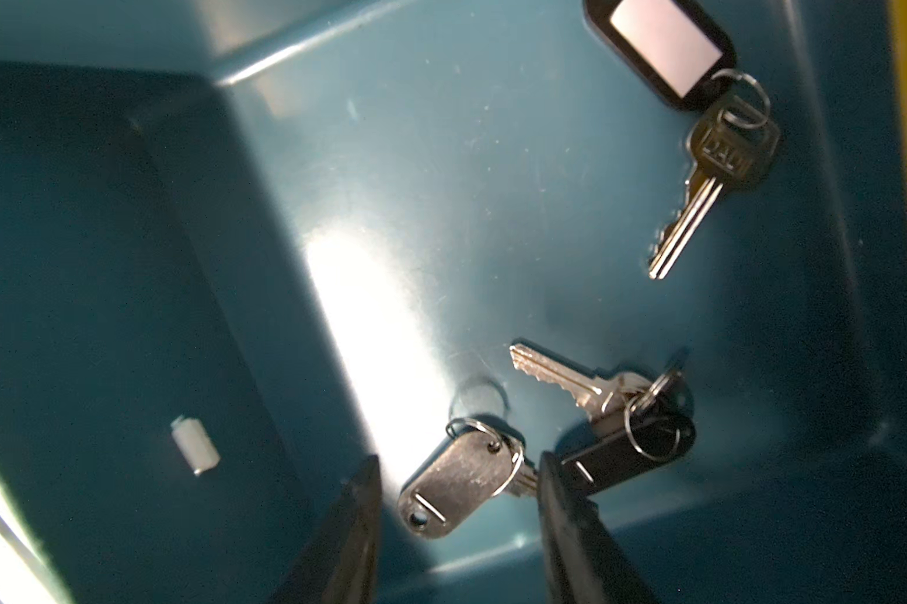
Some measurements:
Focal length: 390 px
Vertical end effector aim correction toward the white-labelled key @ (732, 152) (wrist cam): Up.
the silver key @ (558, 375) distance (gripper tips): 5.2 cm.
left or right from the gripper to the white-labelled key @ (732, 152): Right.
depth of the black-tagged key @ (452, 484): 13.6 cm.
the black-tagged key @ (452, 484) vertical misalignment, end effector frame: Down: 3.5 cm.
